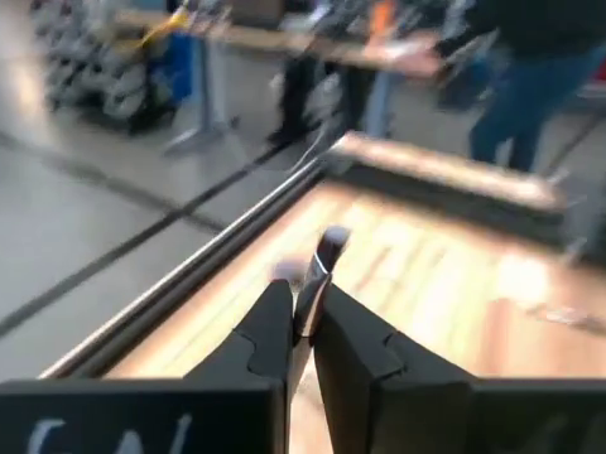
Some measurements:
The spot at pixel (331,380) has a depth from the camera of 0.08 m.
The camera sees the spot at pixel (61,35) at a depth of 2.41 m.
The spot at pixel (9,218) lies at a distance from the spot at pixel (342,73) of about 1.73 m.
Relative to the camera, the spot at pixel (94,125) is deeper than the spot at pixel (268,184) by 0.51 m.
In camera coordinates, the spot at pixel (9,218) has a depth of 1.81 m.
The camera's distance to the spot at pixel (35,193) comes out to 2.00 m.
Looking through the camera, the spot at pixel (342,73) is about 1.97 m away.
